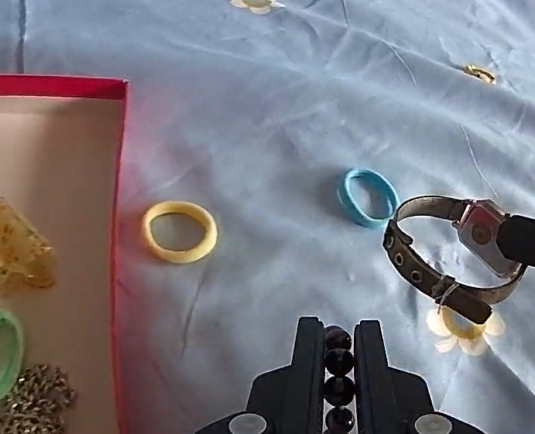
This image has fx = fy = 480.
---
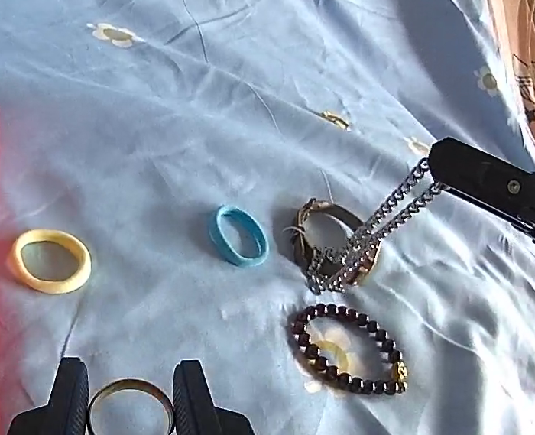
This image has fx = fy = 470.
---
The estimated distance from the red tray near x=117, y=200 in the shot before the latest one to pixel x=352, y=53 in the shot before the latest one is 8.8 inches.
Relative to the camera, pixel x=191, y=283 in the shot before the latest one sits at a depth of 8.8 inches.
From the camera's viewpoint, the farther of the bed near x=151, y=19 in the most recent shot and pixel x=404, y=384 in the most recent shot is the bed near x=151, y=19 in the most recent shot.
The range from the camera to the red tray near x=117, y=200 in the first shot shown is 8.9 inches.
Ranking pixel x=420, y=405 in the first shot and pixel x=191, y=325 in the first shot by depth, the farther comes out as pixel x=191, y=325 in the first shot.
